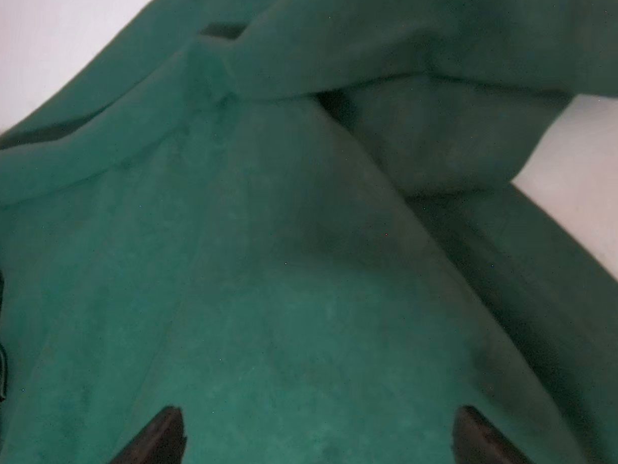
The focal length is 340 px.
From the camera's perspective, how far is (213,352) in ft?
0.498

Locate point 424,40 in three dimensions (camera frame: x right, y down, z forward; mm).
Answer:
(39, -61, 115)

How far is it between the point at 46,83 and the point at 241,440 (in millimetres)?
221

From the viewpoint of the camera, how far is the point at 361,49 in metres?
0.118

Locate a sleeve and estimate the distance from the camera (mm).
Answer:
(608, 35), 99 mm

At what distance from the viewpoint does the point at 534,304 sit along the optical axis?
0.113 meters

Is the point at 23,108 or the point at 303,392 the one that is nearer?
the point at 303,392

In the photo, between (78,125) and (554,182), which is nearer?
(554,182)

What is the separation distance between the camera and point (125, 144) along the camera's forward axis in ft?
0.542

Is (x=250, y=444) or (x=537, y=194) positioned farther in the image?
(x=250, y=444)

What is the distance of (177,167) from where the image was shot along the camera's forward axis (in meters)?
0.161

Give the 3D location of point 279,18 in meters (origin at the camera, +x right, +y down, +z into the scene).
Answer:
(-0.011, -0.071, 0.120)

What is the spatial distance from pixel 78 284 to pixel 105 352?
3.8 cm

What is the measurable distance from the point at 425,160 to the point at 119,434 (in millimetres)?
200

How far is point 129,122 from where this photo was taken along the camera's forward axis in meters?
0.158

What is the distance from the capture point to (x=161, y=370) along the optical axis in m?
0.163

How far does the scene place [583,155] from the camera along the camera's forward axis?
0.376ft

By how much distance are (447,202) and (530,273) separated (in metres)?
0.035
